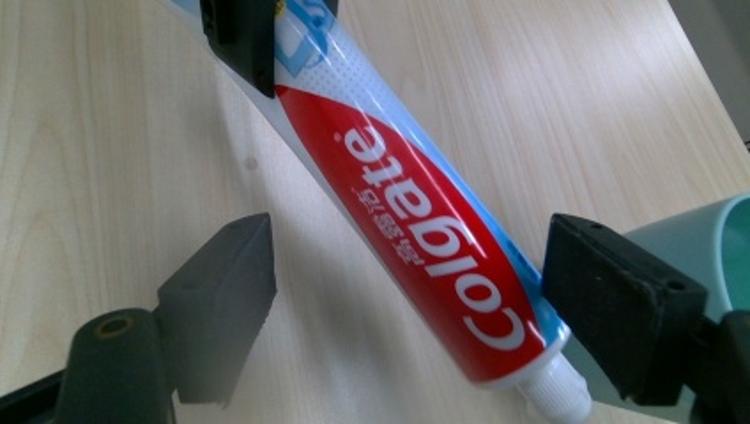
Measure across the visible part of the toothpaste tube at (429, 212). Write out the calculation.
Real size ≈ 2.6 cm
Edges: (378, 253), (465, 185)
Size in pixels = √((465 − 378)² + (253 − 185)²) = 110 px
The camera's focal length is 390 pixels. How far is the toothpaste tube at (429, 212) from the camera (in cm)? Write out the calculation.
Depth = focal length × real size ÷ size in pixels = 390 × 2.6 ÷ 110 = 9.2 cm
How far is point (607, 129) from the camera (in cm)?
29.5
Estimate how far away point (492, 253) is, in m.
0.087
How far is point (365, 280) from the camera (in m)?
0.184
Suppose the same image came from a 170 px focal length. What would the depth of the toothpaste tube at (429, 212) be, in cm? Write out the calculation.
Depth = focal length × real size ÷ size in pixels = 170 × 2.6 ÷ 110 = 4.0 cm
